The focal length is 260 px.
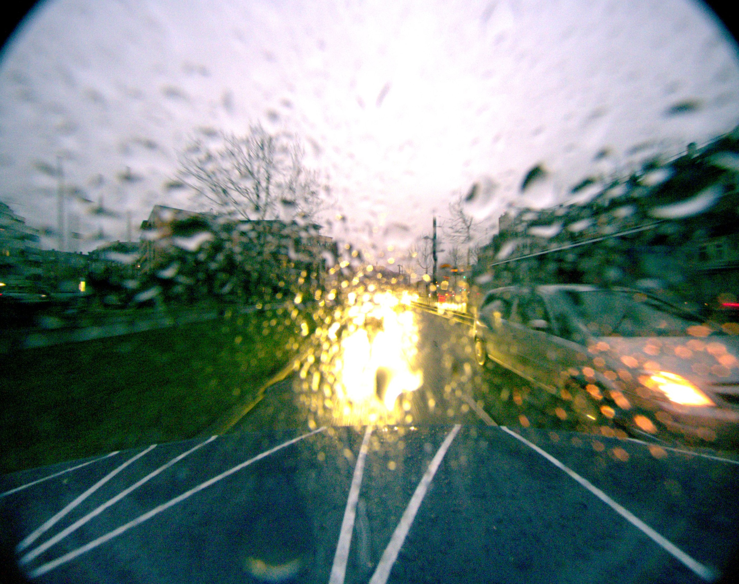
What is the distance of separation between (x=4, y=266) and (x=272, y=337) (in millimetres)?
16398

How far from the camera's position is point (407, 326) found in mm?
12657

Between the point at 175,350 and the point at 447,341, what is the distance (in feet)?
25.6

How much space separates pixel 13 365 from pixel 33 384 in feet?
4.92

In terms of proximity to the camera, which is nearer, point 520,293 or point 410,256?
point 520,293

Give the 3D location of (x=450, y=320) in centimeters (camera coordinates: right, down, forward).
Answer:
(444, 141, 1455)

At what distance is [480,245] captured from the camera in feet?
130

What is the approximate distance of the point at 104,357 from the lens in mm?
5825

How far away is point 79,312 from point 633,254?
52.6 feet

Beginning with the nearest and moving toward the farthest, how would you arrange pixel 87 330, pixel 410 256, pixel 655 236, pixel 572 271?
1. pixel 655 236
2. pixel 572 271
3. pixel 87 330
4. pixel 410 256

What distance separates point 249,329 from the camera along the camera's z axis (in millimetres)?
10602

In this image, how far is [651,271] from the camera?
5.26 metres

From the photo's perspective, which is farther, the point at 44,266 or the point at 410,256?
the point at 410,256

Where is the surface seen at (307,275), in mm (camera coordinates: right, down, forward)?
(-12917, -4046, 52622)

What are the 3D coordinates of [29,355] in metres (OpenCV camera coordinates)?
(-7.37, 1.30, 5.61)

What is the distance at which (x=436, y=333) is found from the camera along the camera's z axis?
10.4 meters

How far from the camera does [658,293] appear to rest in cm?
529

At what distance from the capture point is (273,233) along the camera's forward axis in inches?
545

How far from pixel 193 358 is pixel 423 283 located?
26137mm

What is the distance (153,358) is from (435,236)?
2019cm

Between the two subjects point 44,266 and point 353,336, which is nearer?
point 353,336

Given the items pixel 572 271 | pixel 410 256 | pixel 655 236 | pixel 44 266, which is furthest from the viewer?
pixel 410 256

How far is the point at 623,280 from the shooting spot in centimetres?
529
